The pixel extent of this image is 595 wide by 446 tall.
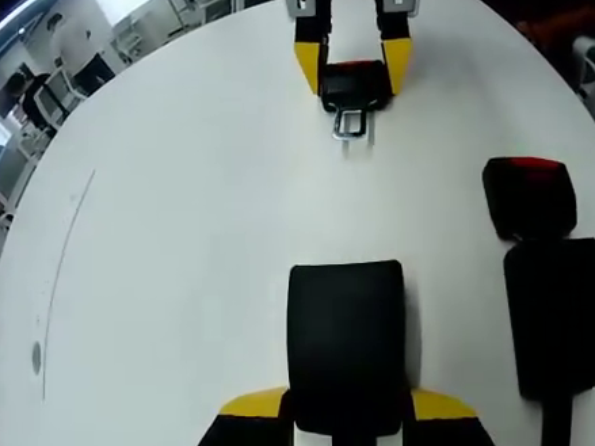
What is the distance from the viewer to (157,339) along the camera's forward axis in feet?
0.52

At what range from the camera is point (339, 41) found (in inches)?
10.71

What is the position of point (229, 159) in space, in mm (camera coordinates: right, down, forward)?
(-52, -49, 211)

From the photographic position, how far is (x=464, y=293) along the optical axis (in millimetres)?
119

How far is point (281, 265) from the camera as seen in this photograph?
0.16m

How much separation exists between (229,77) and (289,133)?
0.14 metres

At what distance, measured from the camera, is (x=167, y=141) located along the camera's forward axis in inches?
10.13

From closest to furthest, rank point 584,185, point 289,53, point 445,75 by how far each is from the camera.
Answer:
point 584,185
point 445,75
point 289,53

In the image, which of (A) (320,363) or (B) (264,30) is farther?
(B) (264,30)

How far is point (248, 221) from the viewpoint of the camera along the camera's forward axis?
177mm

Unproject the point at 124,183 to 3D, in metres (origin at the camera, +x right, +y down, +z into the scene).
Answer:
(-0.176, -0.043, 0.251)

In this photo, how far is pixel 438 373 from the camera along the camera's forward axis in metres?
0.11

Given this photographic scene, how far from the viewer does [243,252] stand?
0.548 feet

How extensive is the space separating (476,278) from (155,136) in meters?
0.31

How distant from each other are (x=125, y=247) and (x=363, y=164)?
19.3cm

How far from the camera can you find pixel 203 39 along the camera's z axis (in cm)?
42.5

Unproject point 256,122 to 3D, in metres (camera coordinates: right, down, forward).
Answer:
(-0.035, -0.082, 0.225)

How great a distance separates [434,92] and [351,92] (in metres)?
0.07

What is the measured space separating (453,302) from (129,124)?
0.40m

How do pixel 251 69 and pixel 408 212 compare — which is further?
pixel 251 69

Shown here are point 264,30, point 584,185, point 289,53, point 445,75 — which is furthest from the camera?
point 264,30

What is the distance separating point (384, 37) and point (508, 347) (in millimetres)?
211
